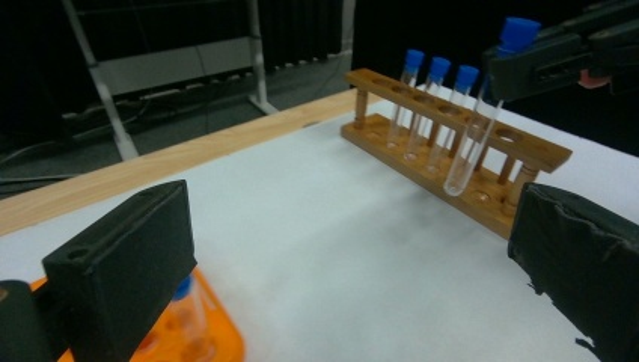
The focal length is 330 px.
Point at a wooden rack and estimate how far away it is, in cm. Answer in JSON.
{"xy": [487, 201], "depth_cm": 31.9}
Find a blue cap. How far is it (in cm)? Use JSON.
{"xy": [520, 30], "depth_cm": 16.6}
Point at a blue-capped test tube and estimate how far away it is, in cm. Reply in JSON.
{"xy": [413, 61], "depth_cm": 33.1}
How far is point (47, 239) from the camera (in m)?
0.292
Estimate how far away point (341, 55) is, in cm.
270.5
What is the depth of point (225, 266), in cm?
27.2
